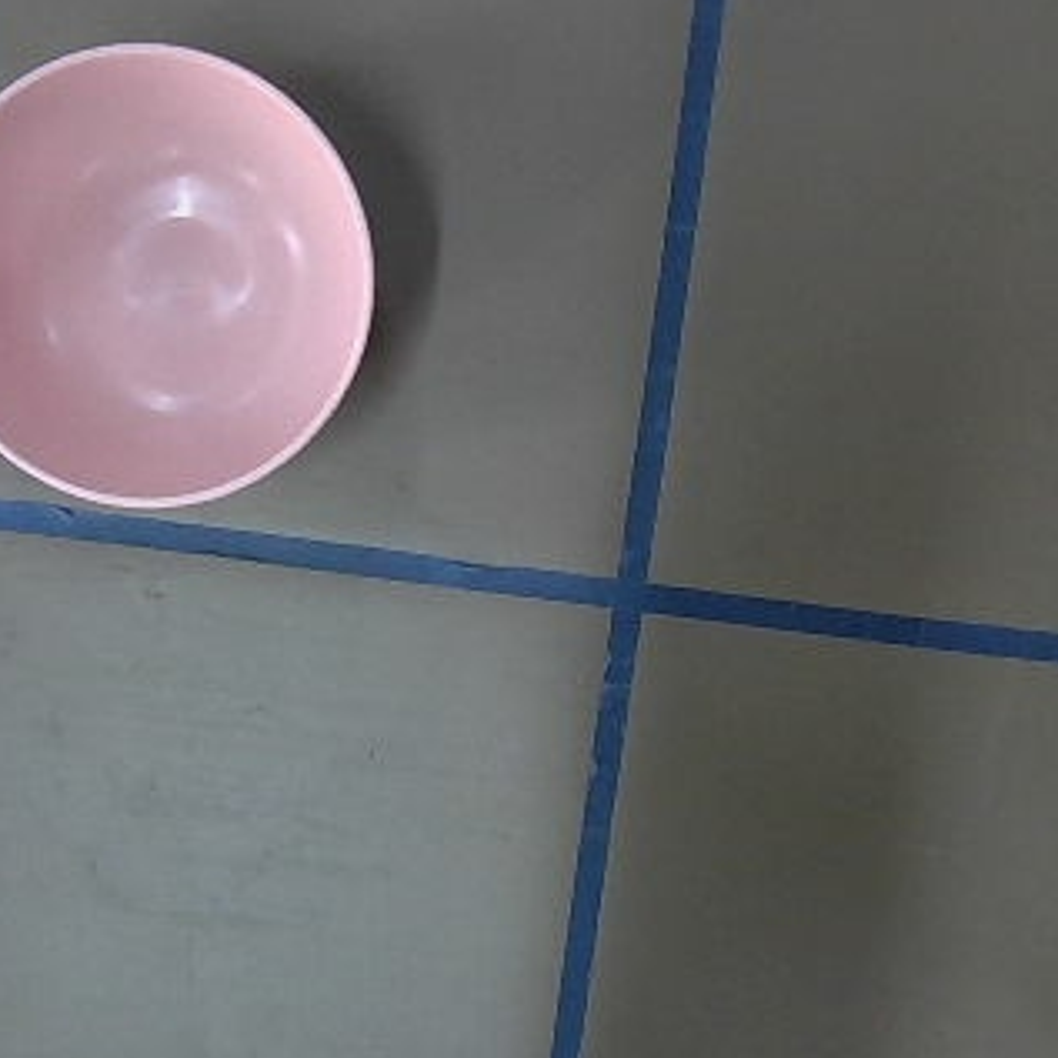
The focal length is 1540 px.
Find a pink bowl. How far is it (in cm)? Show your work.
Pixel: (145, 241)
Opposite edges: (145, 45), (145, 505)
Apparent size = 505 − 45 = 460 px
Real size ≈ 13.5 cm
Distance from the camera = focal length × real size / apparent size = 1540 × 13.5 / 460 = 45.2 cm
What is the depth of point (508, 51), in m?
0.500
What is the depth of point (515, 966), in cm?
53.0
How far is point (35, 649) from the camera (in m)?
0.522
